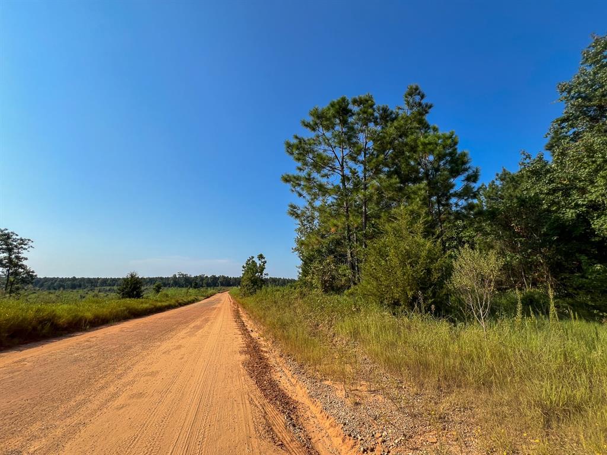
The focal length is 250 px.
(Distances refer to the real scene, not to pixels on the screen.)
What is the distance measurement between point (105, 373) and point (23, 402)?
1.46 meters

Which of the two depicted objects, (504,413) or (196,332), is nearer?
(504,413)

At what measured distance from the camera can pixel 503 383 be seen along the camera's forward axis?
3.50m

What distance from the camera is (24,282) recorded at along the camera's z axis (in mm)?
34312

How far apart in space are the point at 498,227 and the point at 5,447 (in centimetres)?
1951

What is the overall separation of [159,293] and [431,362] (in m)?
50.8

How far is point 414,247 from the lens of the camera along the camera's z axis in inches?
314

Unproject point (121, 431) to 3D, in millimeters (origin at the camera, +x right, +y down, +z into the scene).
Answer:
(-2226, 2493, 2998)

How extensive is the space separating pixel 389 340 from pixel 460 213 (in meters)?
13.0

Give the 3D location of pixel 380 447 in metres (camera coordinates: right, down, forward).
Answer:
(0.82, 2.32, 2.59)

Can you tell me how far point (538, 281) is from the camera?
1571 cm

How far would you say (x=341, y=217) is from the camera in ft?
48.0

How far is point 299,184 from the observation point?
591 inches

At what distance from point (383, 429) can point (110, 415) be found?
368 centimetres

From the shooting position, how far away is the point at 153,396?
4055 mm

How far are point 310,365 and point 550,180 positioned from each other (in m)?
17.2

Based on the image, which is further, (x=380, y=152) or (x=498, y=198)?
(x=498, y=198)

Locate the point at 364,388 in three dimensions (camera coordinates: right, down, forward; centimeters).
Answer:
(100, 265, 404)

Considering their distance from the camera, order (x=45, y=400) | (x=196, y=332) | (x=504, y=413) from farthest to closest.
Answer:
1. (x=196, y=332)
2. (x=45, y=400)
3. (x=504, y=413)

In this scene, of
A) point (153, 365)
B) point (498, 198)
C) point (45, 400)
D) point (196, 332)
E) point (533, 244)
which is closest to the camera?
point (45, 400)

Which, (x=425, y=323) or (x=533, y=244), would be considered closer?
(x=425, y=323)

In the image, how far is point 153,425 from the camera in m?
3.16

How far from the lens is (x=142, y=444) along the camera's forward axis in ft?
9.02
